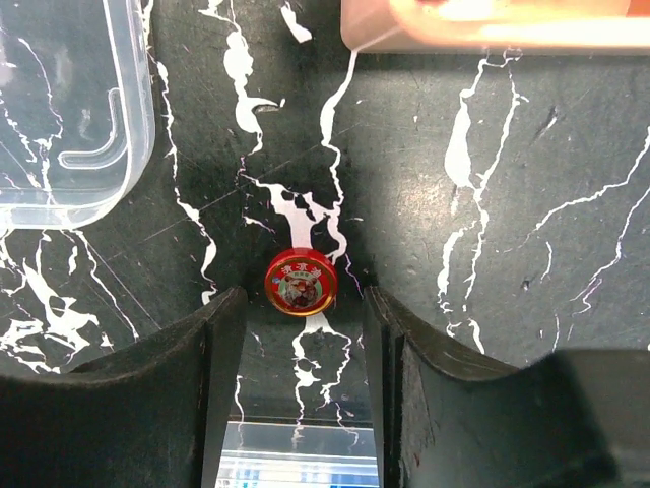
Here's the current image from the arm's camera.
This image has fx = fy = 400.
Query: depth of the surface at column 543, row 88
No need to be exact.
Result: 5 inches.
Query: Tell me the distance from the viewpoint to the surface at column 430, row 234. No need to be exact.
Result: 6 inches.
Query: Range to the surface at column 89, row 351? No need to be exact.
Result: 6 inches.
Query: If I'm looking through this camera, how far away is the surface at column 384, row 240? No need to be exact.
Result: 6 inches.
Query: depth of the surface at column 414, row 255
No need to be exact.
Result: 6 inches.
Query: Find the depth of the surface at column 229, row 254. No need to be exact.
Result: 6 inches.
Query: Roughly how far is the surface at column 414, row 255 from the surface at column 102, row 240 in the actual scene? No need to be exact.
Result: 4 inches.
